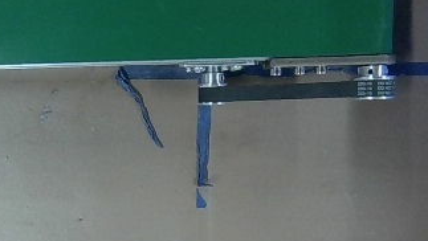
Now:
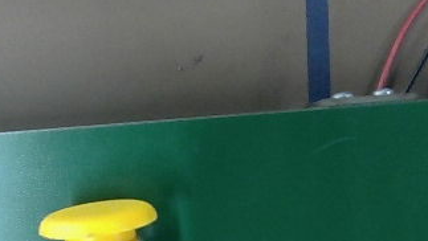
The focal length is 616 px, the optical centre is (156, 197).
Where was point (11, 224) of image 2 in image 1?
out of view
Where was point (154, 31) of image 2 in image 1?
out of view
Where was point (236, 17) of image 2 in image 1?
out of view
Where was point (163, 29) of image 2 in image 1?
out of view
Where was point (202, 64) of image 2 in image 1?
out of view
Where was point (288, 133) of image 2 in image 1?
out of view
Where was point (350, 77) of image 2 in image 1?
out of view
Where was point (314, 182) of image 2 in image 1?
out of view
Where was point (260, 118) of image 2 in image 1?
out of view
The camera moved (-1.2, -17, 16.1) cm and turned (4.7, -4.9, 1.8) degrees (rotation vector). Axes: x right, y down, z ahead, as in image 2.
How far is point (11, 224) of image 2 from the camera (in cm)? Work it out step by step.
Match in image 1: out of view, so can't triangulate
Estimated depth ≈ 23.0 cm
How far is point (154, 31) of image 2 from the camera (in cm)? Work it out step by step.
Match in image 1: out of view, so can't triangulate
Estimated depth ≈ 28.8 cm
